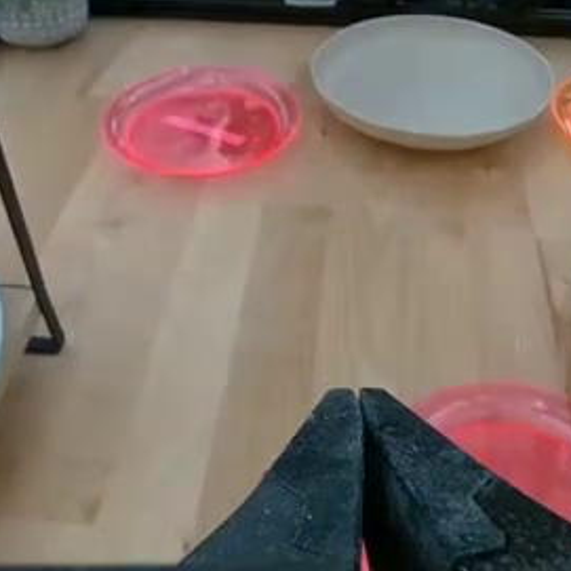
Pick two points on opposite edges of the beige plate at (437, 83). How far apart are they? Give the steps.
Actual size ≈ 19.0 cm
Edges: (314, 82), (553, 82)
Size in the image = 553 - 314 = 239 px
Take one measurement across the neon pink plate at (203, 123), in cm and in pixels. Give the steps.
Actual size ≈ 15.4 cm
Edges: (104, 122), (298, 122)
Size in the image = 298 - 104 = 194 px
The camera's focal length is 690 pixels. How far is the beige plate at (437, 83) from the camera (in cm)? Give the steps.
Distance = focal length × actual size / size in the image = 690 × 19.0 / 239 = 54.9 cm
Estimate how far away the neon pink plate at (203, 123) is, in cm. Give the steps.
Distance = focal length × actual size / size in the image = 690 × 15.4 / 194 = 54.8 cm
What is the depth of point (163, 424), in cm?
35.7
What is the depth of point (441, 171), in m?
0.506
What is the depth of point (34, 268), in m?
0.349
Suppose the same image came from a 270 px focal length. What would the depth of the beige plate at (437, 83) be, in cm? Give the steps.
Distance = focal length × actual size / size in the image = 270 × 19.0 / 239 = 21.5 cm
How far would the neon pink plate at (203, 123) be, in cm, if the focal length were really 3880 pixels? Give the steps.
Distance = focal length × actual size / size in the image = 3880 × 15.4 / 194 = 308.0 cm
